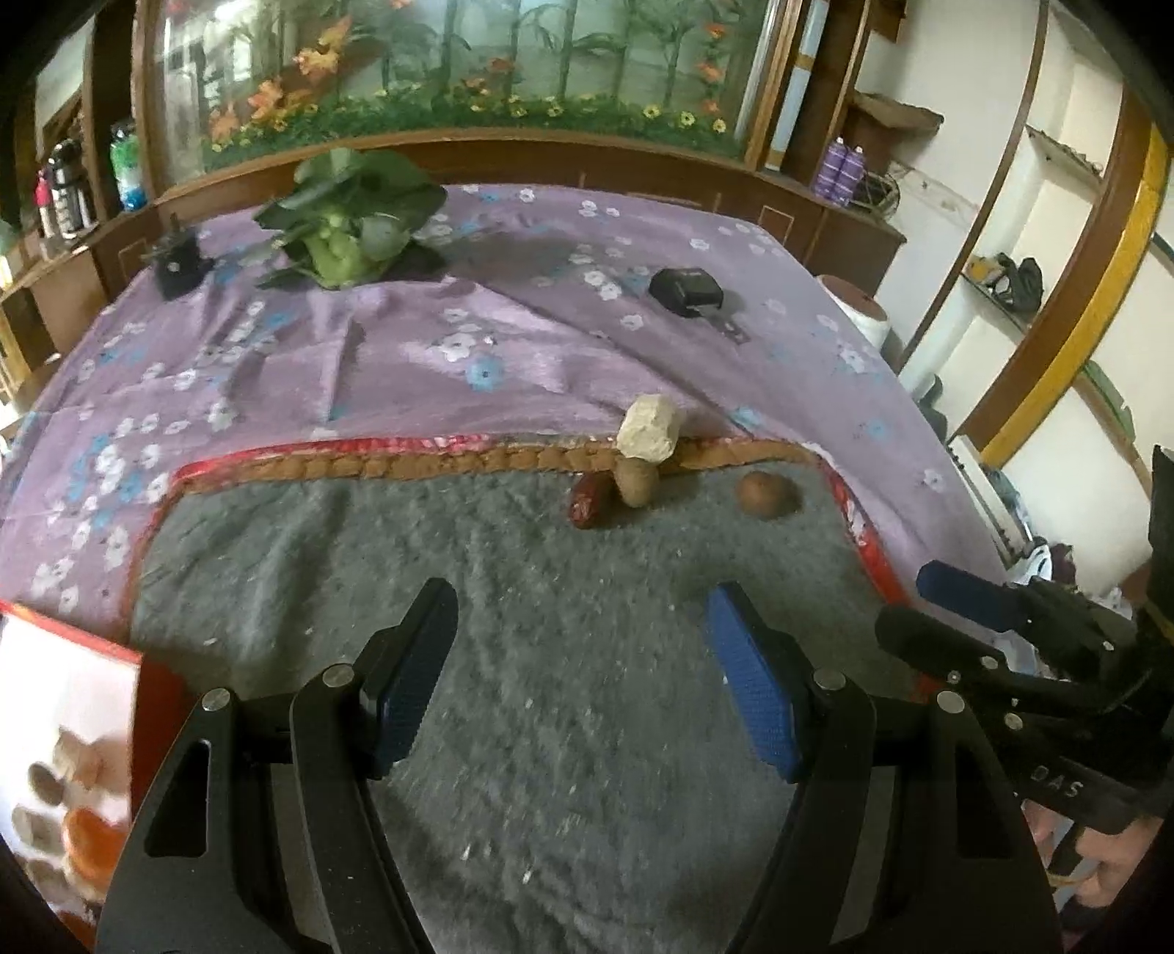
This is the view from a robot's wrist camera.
1. Can you estimate how wide the brown round fruit at [764, 496] actually is?
0.024 metres
2. Can you estimate how wide the tan round fruit at [635, 482] actually is?
0.020 metres
3. Of the two, the red date and the purple flowered cloth, which one is farther back?
the purple flowered cloth
4. Kindly provide the distance between the pale chunk at [649, 430] and the black box at [687, 290].
0.182 metres
5. How far into the scene is the grey mat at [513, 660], counting from the camera?
0.162 metres
